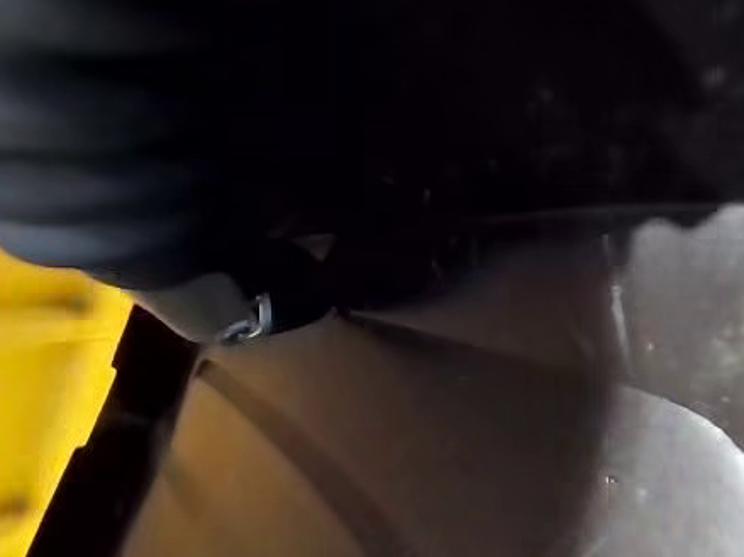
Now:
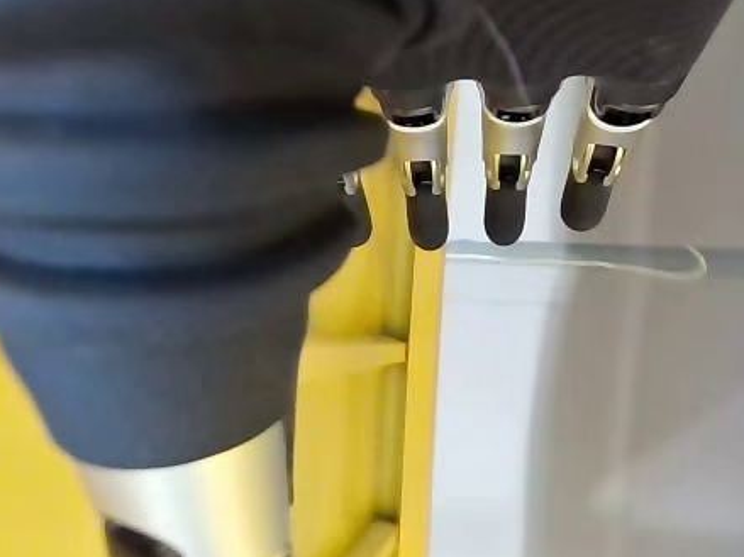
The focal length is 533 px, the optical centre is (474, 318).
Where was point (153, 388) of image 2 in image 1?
moved
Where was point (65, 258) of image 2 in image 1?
moved
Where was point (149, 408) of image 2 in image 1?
moved
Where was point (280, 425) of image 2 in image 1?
on the gripper
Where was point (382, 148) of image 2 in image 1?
on the gripper
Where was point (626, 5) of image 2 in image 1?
on the gripper
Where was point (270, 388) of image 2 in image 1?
on the gripper
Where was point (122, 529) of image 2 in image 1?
on the gripper
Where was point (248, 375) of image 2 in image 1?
on the gripper
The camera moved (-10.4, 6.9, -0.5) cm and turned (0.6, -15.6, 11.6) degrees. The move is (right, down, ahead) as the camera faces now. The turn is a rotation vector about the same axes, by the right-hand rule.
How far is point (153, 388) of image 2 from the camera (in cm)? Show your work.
Match in image 1: it moved, so can't triangulate
Depth ≈ 6.3 cm
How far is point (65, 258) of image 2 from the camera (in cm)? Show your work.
Match in image 1: it moved, so can't triangulate
Depth ≈ 5.4 cm
